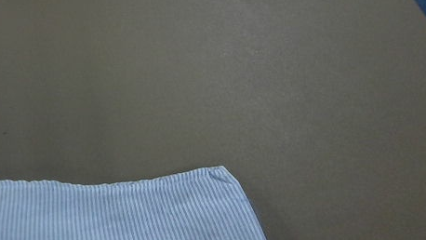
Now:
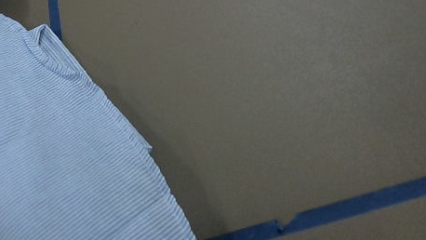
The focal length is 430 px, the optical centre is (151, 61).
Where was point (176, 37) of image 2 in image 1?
[45, 159]
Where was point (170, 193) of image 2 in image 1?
out of view
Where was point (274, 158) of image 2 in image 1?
out of view
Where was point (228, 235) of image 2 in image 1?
out of view
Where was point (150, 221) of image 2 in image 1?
out of view
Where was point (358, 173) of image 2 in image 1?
out of view
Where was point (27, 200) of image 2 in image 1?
out of view
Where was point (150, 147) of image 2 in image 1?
out of view
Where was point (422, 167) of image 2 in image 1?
out of view
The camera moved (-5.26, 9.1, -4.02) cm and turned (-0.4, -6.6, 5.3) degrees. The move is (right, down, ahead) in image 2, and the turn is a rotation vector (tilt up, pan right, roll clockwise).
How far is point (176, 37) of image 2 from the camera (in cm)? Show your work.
Same point in image 1: (45, 159)
Lens distortion: small
With the camera's turn undone = (45, 159) rotated by (0.4, 6.6, -5.3) degrees = (105, 161)
Shift in y = 161 - 37 = 124 px
Pixels from centre = 161 - 61 = 100 px
Depth = (focal length * move down - pixels from centre * move ahead) / shift = (430 * 9.1 - 100 * (-4.02)) / 124 = (3913 - (-402)) / 124 = 4315 / 124 = 34.8 cm
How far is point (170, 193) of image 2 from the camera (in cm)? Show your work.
Same point in image 1: out of view, so can't triangulate
Estimated depth ~ 27.4 cm
